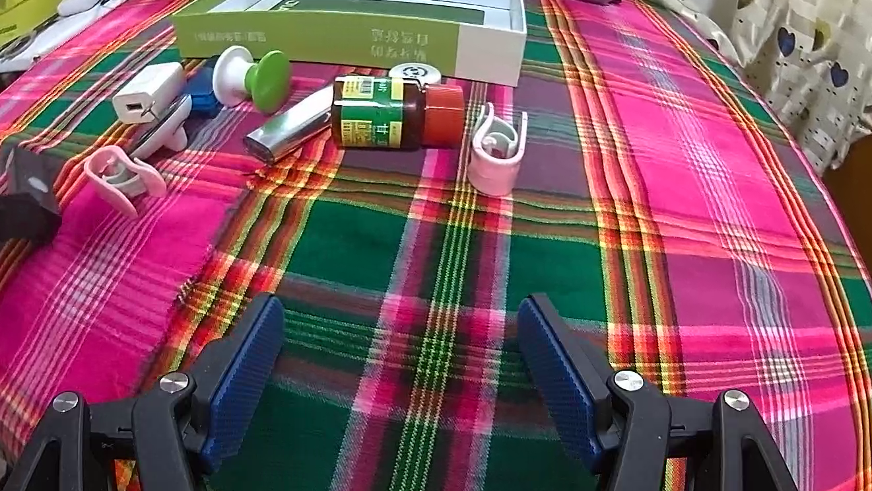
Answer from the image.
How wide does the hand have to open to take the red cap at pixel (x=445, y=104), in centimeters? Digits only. 1.7
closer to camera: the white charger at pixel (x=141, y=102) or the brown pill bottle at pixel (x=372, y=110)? brown pill bottle
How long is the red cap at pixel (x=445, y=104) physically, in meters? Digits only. 0.026
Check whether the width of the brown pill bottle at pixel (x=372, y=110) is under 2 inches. yes
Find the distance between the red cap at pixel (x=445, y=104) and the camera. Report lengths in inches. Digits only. 6.4
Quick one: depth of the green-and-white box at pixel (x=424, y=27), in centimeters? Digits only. 20.9
